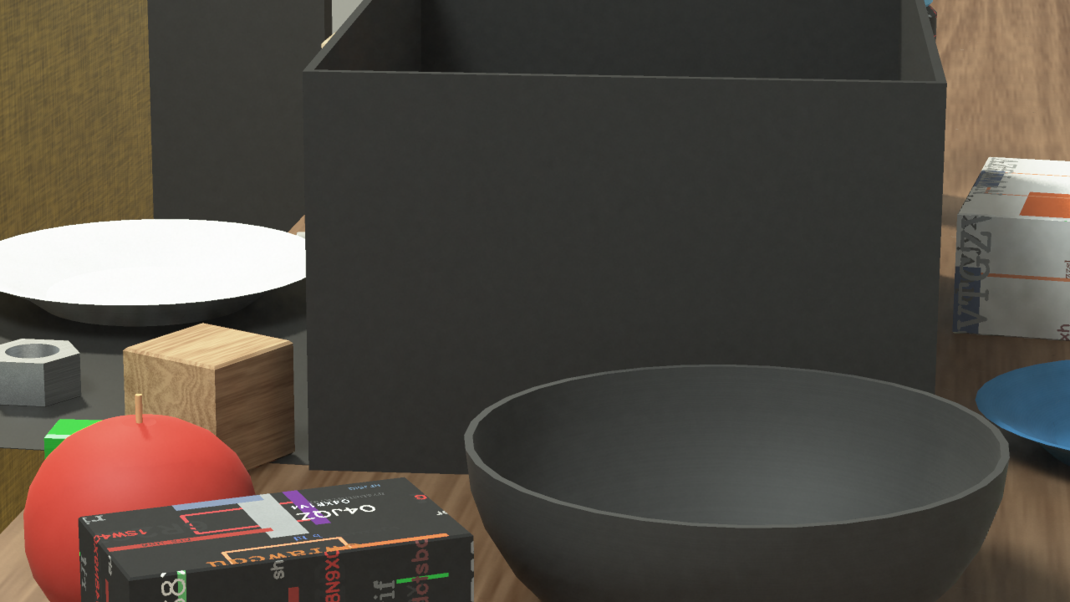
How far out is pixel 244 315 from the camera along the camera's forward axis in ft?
4.965

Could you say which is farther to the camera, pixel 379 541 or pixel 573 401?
pixel 573 401

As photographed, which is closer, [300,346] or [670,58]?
[300,346]

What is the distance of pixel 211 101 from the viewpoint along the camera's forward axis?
4.623 m

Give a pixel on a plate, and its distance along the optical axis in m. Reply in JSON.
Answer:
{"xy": [149, 269], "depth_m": 1.587}

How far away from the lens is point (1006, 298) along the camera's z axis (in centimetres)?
147.6

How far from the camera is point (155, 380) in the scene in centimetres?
126.2

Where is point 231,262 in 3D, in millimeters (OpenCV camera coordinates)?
(-159, -20, 1586)

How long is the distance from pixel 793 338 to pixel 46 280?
0.476 m

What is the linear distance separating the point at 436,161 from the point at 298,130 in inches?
133.87

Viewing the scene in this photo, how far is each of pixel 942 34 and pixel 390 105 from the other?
45.69 inches

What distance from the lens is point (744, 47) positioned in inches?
62.71

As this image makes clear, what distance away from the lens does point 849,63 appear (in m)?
1.591

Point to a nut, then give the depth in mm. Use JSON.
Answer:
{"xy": [38, 372], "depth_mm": 1355}

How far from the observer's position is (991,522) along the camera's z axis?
41.15 inches

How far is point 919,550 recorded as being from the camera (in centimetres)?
100.6

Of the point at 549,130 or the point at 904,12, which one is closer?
the point at 549,130

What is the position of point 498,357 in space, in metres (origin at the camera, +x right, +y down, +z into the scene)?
(-0.015, 0.023, 1.255)

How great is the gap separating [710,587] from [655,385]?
18.1 centimetres
